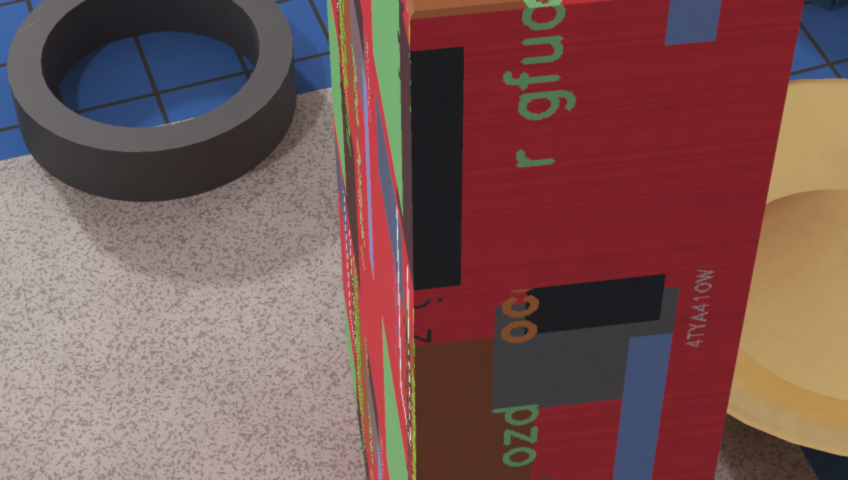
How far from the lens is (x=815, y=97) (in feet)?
2.103

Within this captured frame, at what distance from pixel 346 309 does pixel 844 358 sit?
156 mm

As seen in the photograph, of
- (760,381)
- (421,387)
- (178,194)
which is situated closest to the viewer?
(421,387)

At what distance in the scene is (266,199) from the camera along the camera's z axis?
2.092 ft

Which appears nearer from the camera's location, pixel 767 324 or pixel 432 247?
pixel 432 247

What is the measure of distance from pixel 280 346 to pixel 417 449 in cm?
25.0

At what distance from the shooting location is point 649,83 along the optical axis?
28.7 centimetres

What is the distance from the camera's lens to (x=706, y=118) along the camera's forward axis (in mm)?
294

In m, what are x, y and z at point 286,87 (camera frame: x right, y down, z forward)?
(-0.048, -0.053, 0.647)

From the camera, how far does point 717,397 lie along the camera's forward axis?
349 millimetres

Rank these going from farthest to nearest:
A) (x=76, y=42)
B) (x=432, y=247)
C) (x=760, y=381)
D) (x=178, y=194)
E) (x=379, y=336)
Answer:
(x=76, y=42)
(x=178, y=194)
(x=760, y=381)
(x=379, y=336)
(x=432, y=247)

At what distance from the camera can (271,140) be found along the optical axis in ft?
2.129

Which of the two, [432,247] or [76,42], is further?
[76,42]

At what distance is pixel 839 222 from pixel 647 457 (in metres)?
0.284

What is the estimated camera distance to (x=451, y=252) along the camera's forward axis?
1.013 feet

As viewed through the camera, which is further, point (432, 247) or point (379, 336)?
point (379, 336)

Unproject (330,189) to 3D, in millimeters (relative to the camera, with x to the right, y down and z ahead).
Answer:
(-32, -17, 641)

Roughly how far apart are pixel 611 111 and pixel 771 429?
10.79 inches

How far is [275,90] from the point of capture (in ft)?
2.097

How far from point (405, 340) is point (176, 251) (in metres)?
0.289

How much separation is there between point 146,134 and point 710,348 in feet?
1.069

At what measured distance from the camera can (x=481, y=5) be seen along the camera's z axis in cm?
27.1

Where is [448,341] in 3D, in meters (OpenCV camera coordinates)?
(0.004, 0.018, 0.326)
